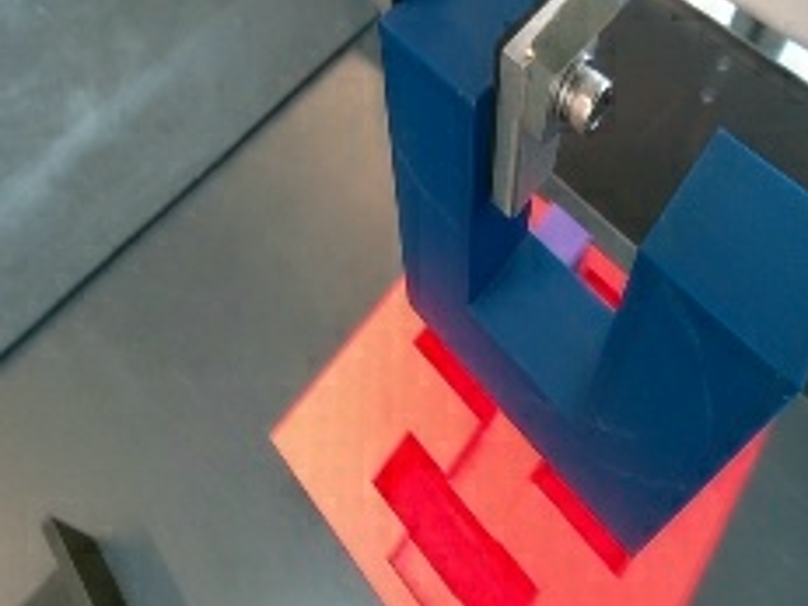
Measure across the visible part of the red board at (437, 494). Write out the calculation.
Actual size ~ 25.4 cm
Endpoints: (280, 427), (689, 602)
Size in the image = sqrt((689 - 280)**2 + (602 - 427)**2) = 445 px
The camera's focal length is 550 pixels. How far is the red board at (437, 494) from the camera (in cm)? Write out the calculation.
Depth = focal length * actual size / size in the image = 550 * 25.4 / 445 = 31.4 cm
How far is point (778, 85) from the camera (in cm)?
34.0
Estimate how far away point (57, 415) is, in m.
0.412
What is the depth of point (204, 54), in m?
0.497
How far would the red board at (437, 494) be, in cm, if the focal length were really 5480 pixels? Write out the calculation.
Depth = focal length * actual size / size in the image = 5480 * 25.4 / 445 = 312.8 cm
